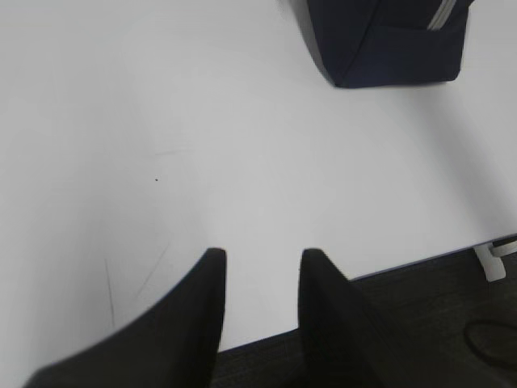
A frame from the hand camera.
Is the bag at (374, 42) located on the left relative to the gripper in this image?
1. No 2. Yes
1
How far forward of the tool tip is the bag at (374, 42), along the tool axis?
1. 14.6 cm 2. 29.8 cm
2
